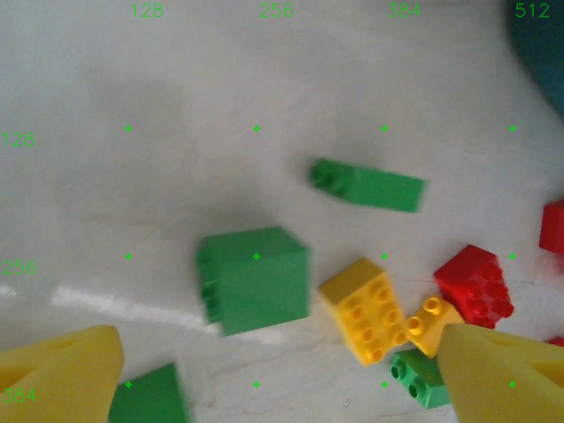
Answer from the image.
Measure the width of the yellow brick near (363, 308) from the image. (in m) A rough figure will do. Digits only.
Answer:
0.03
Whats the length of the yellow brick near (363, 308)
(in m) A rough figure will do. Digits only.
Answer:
0.05
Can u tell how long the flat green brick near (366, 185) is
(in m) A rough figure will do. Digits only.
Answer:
0.05
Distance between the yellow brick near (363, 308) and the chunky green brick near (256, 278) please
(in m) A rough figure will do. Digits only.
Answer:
0.06
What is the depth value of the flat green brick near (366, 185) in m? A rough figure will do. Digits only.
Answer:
0.14
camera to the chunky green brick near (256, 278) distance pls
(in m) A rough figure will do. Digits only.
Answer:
0.13
